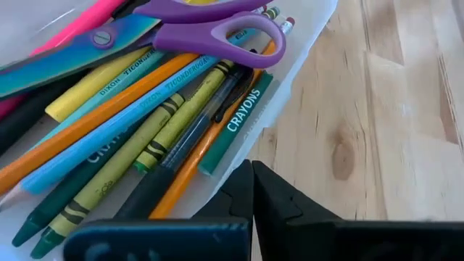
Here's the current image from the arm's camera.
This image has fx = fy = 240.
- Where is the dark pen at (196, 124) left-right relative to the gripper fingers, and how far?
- Probably 0.030 metres left.
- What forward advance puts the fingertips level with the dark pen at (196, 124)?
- Roughly 0.019 metres ahead of the tips.
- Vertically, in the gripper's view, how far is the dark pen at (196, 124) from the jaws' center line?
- Looks like 0.018 metres up.
